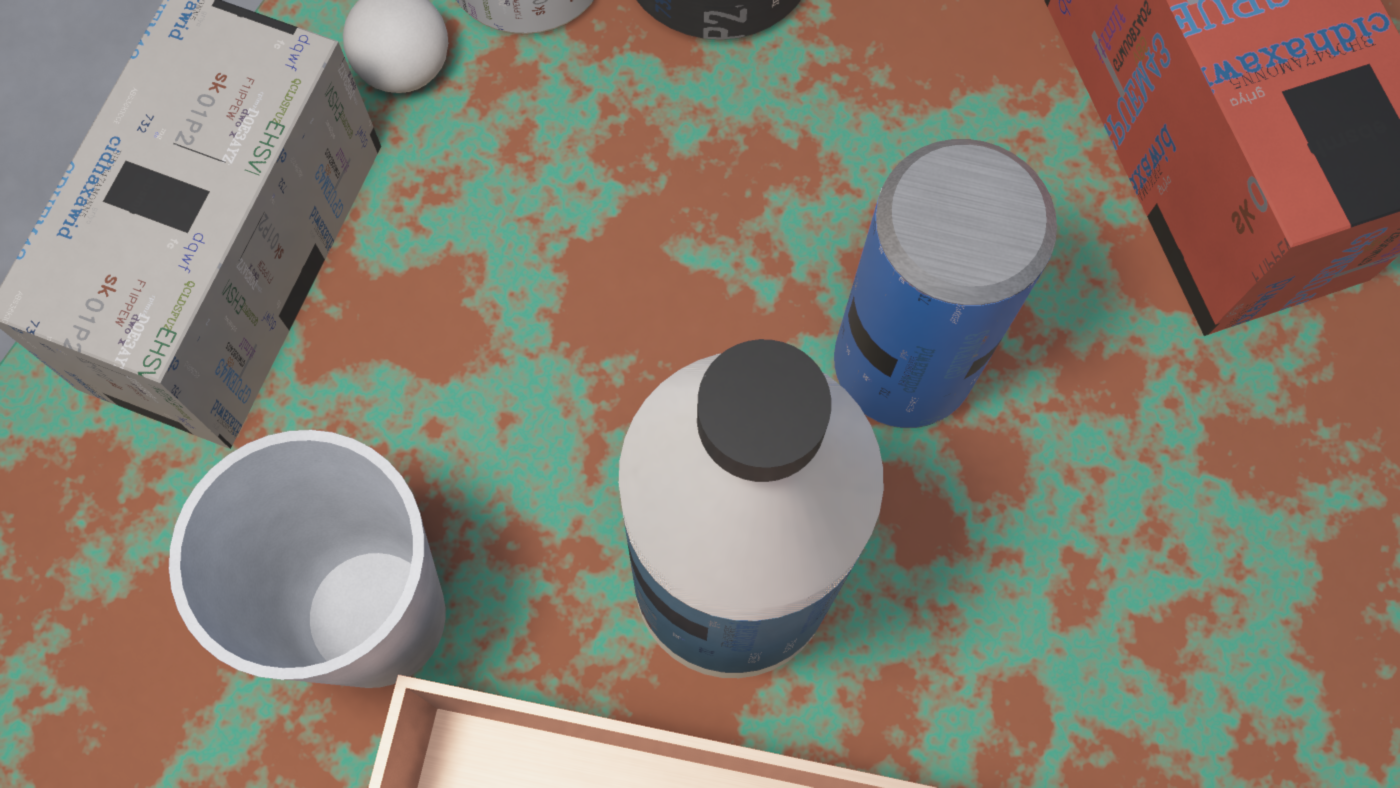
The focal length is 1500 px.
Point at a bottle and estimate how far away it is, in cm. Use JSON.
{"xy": [746, 505], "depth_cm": 35.6}
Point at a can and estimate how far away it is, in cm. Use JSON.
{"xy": [941, 278], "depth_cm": 42.8}
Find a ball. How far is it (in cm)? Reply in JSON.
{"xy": [395, 43], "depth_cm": 55.9}
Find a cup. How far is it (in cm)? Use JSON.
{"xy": [308, 564], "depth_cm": 51.2}
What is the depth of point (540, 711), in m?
0.456
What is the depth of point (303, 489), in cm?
46.6
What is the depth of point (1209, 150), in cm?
51.7
